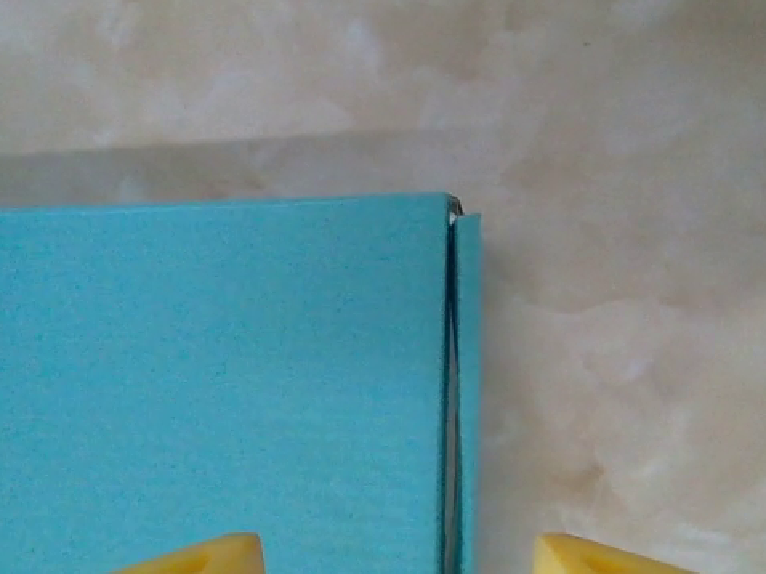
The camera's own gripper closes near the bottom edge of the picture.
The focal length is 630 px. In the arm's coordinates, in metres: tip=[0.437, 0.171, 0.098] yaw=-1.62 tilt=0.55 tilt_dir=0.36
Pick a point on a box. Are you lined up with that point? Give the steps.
Box: at (170, 400)
Going straight down, the gripper lands at: (451, 490)
Offset right in the image ~ -0.071 m
Offset up in the image ~ 0.021 m
Image right, in the arm's axes = (cos(yaw), sin(yaw)) = (cos(-1.62), sin(-1.62)) = (-0.049, -0.999)
Image up, in the arm's axes = (-sin(yaw), cos(yaw)) = (0.999, -0.049)
Move = offset right * image right + offset up * image up = -0.071 * (-0.049, -0.999) + 0.021 * (0.999, -0.049) = (0.024, 0.070) m
New position = tip + move = (0.437, 0.171) + (0.024, 0.070) = (0.461, 0.241) m
Distance to move = sqrt(0.024**2 + 0.070**2) = 0.074 m
Lined up (within 0.02 m)? 0.074 >= 0.02, so no
